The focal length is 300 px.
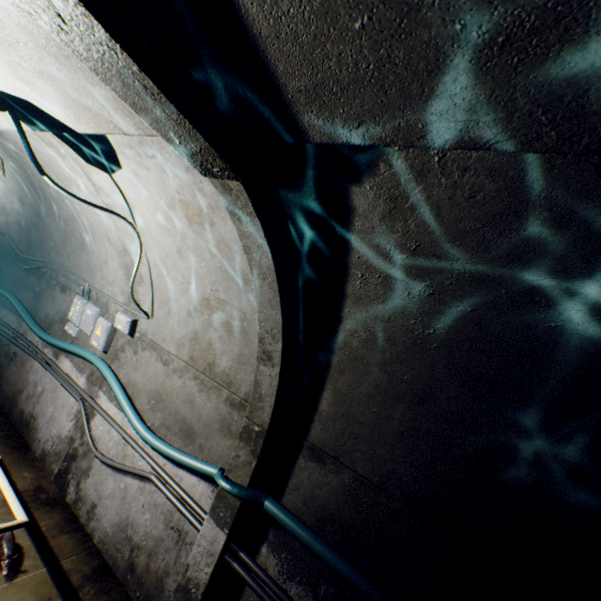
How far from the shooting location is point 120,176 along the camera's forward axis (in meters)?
2.81

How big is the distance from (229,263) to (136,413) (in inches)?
89.4

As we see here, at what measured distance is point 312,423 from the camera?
8.50 feet

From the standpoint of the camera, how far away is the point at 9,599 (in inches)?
101

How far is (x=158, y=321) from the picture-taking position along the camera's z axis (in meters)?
3.74

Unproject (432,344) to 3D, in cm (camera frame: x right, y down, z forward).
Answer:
(80, 27, 183)

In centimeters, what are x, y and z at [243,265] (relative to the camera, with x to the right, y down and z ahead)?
(-48, -30, 255)

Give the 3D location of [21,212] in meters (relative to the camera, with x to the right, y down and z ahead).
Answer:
(-4.86, -1.53, 5.23)

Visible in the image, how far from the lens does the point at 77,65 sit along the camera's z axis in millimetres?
1396

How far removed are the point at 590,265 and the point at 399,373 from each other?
1.20m

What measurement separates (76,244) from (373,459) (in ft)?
16.8

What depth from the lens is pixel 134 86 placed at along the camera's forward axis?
111 centimetres

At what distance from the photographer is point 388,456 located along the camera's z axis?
7.37 ft

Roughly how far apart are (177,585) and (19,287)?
566 cm

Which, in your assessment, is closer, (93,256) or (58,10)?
(58,10)

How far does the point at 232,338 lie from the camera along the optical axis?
3033 millimetres

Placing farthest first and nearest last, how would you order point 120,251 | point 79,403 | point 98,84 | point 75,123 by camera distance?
point 79,403
point 120,251
point 75,123
point 98,84

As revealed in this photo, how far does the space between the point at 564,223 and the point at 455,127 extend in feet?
1.90

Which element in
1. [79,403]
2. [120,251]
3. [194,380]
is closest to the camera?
[194,380]

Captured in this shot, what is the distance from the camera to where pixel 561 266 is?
3.91 ft

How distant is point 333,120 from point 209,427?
3065mm

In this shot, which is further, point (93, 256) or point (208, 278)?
point (93, 256)

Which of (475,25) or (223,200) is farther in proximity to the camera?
(223,200)
